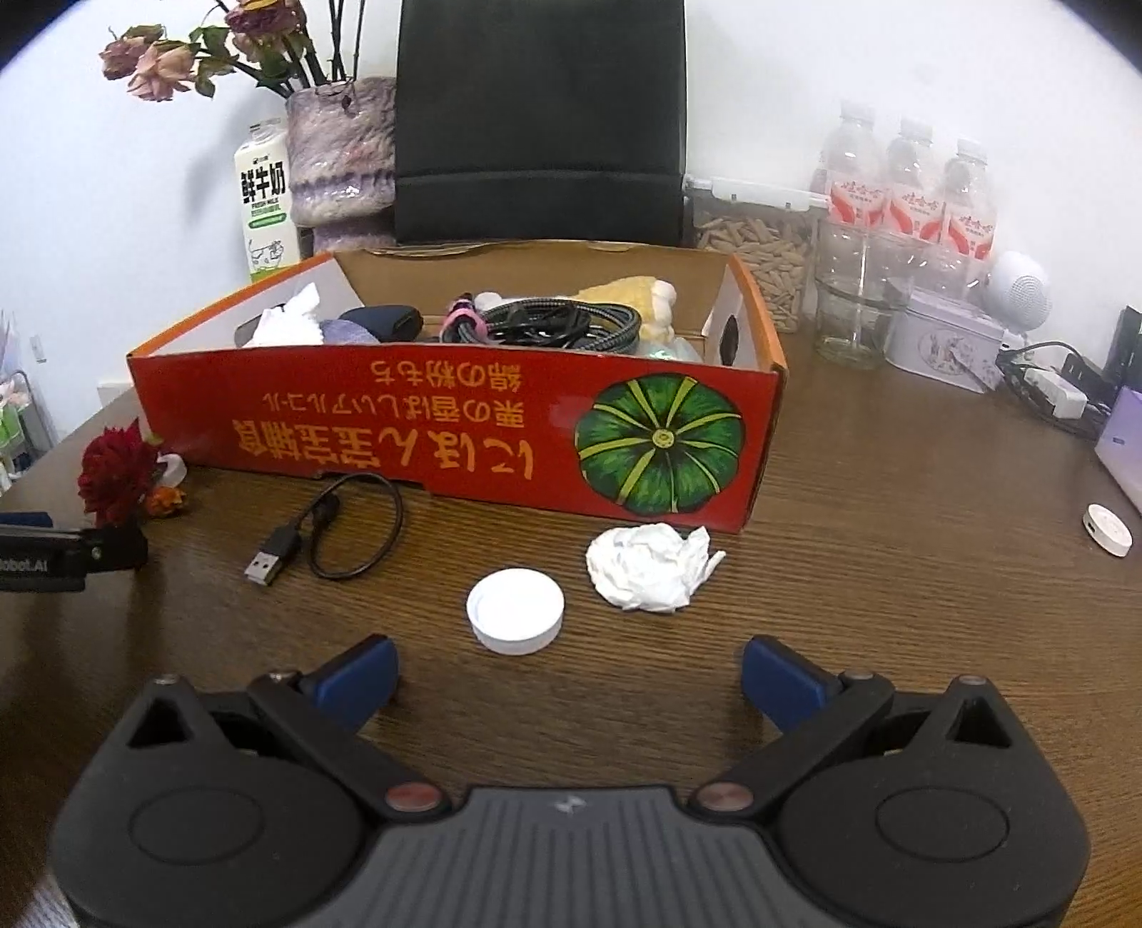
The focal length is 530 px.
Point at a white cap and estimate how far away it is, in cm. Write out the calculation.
Location: (513, 607)
Endpoints: (467, 611), (563, 611)
Size in the image = 563 - 467 = 96 px
True size: about 3.0 cm
Distance = focal length * true size / size in the image = 530 * 3.0 / 96 = 16.6 cm
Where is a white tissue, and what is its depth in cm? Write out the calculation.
Location: (652, 568)
Endpoints: (587, 567), (714, 567)
Size in the image = 714 - 587 = 127 px
True size: about 4.2 cm
Distance = focal length * true size / size in the image = 530 * 4.2 / 127 = 17.5 cm
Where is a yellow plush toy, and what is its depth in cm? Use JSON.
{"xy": [652, 298], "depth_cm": 26.8}
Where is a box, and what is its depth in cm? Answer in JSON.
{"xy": [612, 436], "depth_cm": 18.3}
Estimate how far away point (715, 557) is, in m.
0.175
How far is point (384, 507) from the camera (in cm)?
21.6
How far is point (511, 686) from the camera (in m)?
0.150
